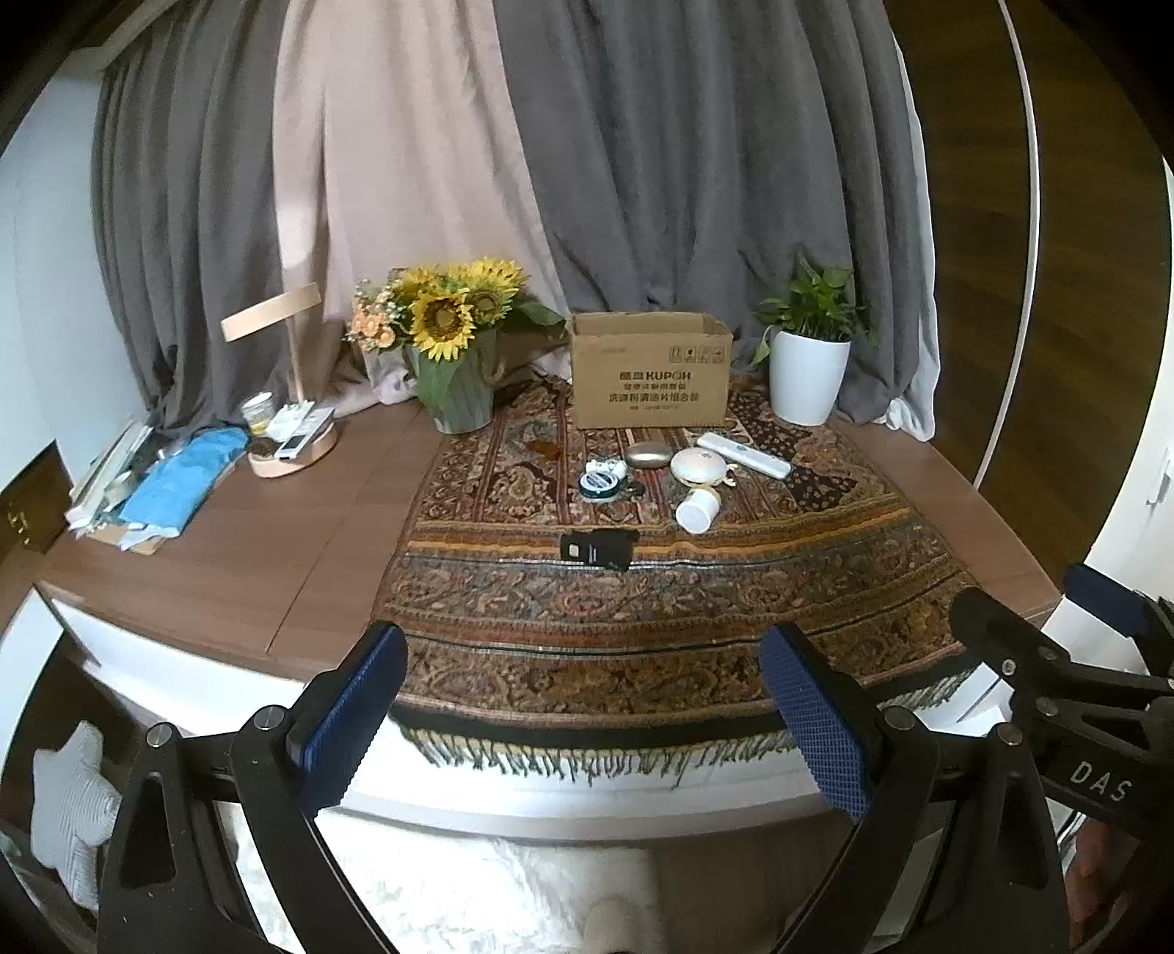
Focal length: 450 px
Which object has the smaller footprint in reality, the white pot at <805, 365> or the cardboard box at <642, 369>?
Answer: white pot
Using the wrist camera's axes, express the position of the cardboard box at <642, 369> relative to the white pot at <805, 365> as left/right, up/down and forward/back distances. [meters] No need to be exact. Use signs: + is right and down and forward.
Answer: -0.26, 0.02, 0.00
